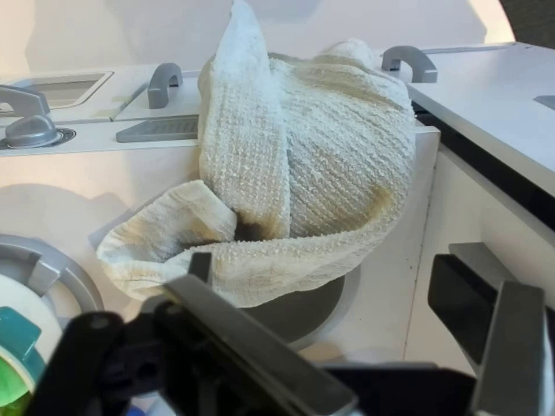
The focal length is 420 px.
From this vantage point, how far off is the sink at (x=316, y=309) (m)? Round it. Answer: 0.34
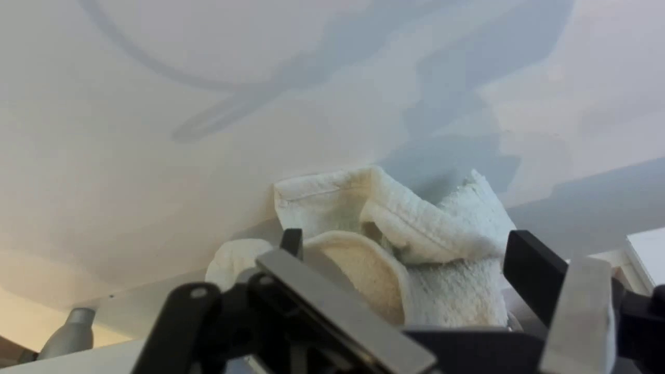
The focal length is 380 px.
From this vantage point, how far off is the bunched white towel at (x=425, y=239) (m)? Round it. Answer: 0.20
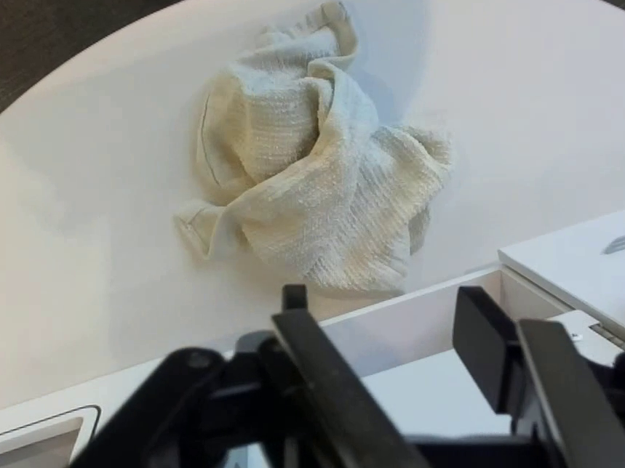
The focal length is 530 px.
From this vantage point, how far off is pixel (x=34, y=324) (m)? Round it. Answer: 0.45
